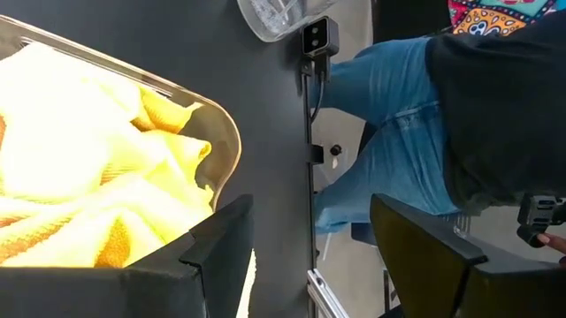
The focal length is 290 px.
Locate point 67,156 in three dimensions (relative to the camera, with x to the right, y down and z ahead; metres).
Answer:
(-0.101, -0.002, 0.132)

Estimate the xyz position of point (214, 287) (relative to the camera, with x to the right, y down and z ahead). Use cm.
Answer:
(-1.7, 3.0, 6.7)

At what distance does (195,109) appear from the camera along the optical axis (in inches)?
7.56

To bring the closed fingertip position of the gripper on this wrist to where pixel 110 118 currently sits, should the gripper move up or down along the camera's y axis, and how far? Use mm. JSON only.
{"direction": "up", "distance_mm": 42}

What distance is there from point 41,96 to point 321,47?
0.328 metres

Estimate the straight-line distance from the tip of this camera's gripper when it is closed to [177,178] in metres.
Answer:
0.096

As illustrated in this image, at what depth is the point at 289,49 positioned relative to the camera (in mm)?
392

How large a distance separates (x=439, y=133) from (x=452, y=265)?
746 millimetres

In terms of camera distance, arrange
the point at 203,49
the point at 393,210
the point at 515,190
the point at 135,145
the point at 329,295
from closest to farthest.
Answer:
the point at 393,210, the point at 135,145, the point at 203,49, the point at 329,295, the point at 515,190

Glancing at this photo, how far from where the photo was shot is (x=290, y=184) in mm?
370

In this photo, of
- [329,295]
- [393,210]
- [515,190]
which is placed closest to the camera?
[393,210]

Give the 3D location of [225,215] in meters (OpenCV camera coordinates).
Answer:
(-0.018, 0.016, 0.086)

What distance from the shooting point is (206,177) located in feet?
0.651

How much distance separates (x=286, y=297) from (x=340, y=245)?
1441 mm

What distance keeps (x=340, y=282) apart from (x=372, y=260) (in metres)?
0.377

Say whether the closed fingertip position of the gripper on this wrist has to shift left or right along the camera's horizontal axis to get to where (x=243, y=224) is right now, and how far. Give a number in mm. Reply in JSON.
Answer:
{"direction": "left", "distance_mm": 23}

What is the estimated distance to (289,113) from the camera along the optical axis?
38.0cm

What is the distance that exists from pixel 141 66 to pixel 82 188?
157 mm

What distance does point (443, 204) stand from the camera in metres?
0.738

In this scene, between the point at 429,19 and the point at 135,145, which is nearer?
the point at 135,145

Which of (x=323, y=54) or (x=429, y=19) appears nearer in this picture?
(x=323, y=54)

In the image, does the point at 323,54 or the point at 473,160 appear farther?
the point at 473,160

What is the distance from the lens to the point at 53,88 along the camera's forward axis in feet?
0.419

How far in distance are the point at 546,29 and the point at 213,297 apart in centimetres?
81.2

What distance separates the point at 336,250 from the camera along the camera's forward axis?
1681 millimetres

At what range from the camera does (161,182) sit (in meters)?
0.166

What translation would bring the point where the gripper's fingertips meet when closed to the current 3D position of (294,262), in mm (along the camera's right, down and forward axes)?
(1, 109, 252)
